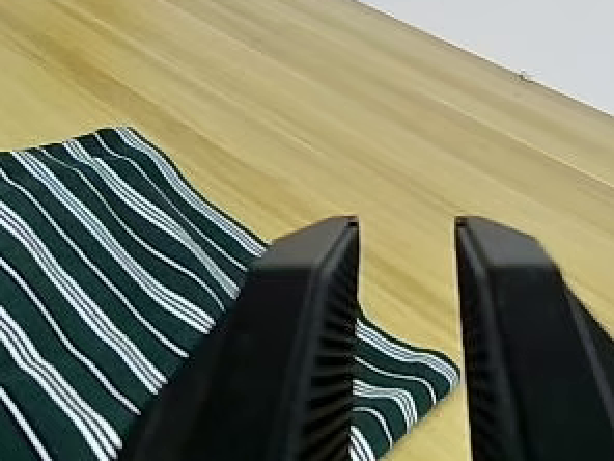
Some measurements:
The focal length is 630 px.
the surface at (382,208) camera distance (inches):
16.4
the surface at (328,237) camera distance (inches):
3.4
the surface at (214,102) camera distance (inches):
19.8
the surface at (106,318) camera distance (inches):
11.5
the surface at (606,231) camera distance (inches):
17.5
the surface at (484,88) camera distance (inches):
26.3
